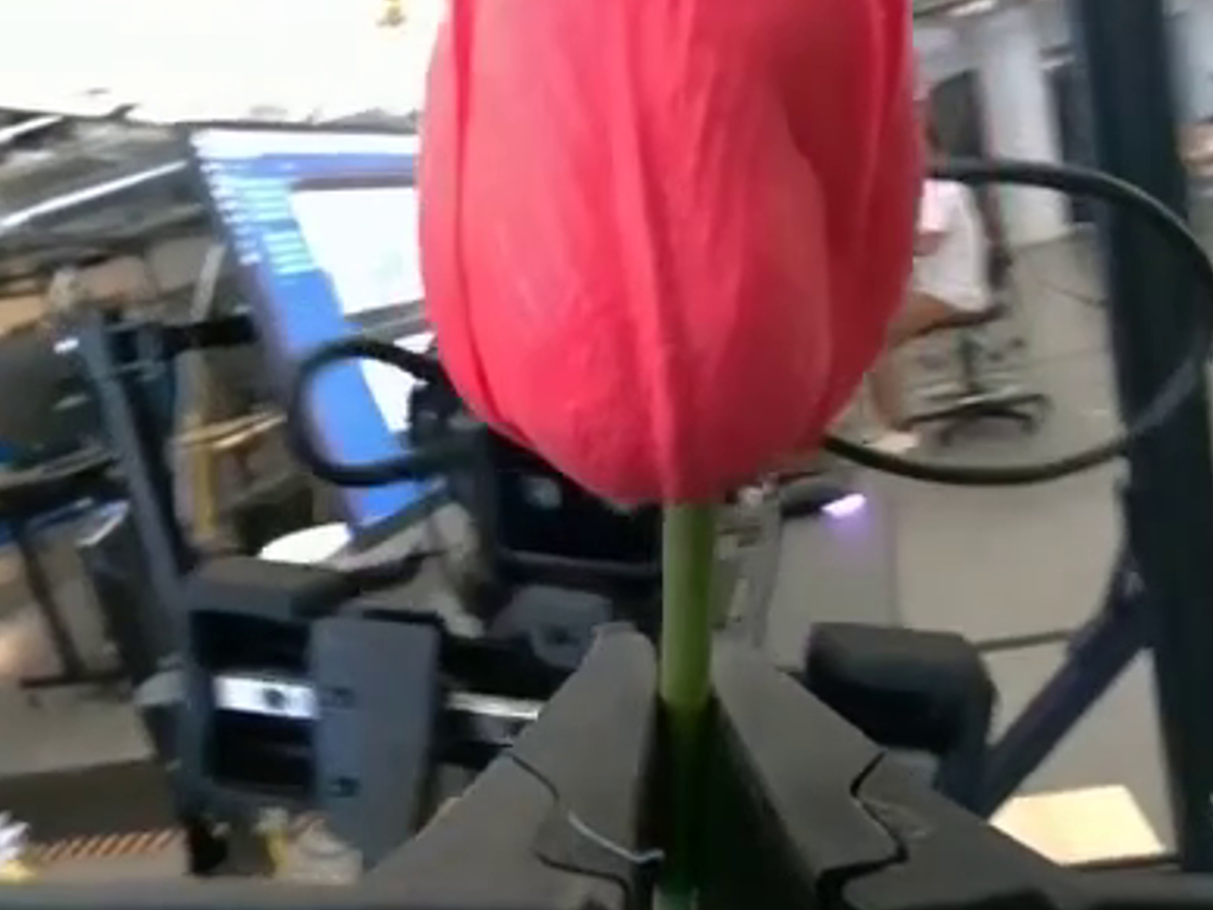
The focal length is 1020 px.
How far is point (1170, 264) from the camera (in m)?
0.478
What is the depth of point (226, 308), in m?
1.114
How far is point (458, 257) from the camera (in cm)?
8.4
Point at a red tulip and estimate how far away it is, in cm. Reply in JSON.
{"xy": [670, 167], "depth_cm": 7.4}
